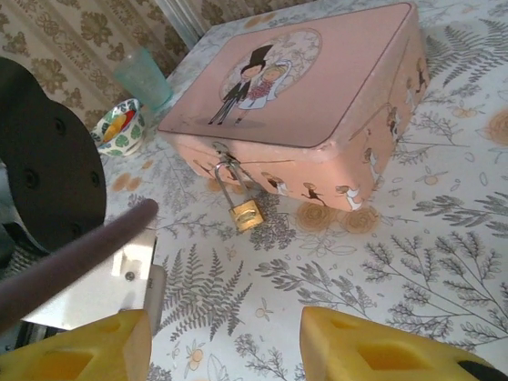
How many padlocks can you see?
Just one.
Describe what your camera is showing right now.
A pink box with a cartoon couple on its lid and a padlock hanging at its front sits on a plant-patterned tablecloth, with a bowl and a bluish cup behind it and yellow gripper fingers at the bottom edge.
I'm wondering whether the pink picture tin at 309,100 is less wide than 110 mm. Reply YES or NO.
NO.
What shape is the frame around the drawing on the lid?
The frame is round.
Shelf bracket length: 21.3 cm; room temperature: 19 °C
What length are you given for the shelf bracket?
The shelf bracket's length is given as 21.3 cm.
